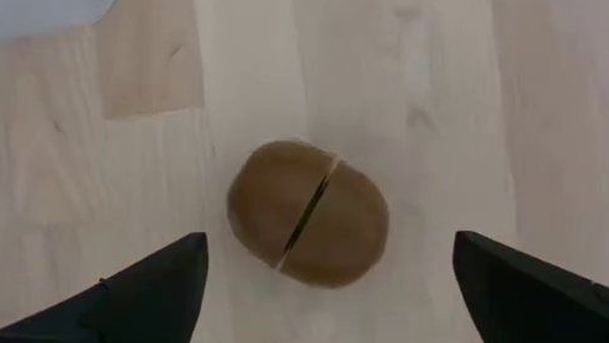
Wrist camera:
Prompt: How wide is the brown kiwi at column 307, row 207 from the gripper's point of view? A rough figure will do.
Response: About 0.07 m.

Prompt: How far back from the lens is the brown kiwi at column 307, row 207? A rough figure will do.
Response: 0.15 m or so.

